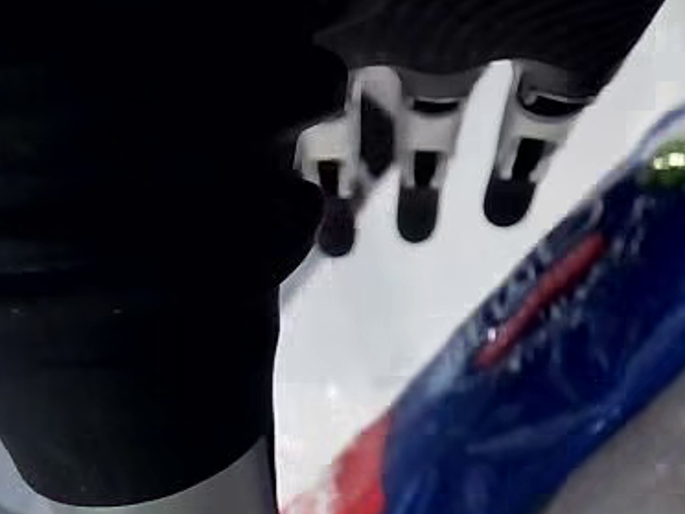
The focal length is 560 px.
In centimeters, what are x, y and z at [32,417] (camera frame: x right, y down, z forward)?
(-3.3, 1.7, 6.0)

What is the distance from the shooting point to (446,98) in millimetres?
142

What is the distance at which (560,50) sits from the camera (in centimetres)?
9.4

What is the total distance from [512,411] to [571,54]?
6.4 cm

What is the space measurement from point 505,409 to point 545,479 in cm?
1.5

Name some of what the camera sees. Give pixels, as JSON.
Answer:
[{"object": "blue tube", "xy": [630, 306]}]

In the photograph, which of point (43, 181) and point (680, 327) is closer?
point (43, 181)

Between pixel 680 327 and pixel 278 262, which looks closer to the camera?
pixel 278 262

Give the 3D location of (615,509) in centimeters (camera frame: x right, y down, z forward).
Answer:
(4.8, 4.4, 9.1)

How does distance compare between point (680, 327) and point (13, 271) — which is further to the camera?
point (680, 327)

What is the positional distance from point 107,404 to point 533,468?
0.236 feet

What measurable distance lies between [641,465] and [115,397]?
8.6 cm

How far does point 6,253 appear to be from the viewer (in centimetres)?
5.4

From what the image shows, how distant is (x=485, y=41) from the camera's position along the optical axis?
0.10 meters

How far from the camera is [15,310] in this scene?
0.05 m

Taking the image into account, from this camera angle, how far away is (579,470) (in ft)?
0.30

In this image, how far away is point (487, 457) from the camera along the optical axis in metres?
0.10

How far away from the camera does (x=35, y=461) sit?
0.06 m
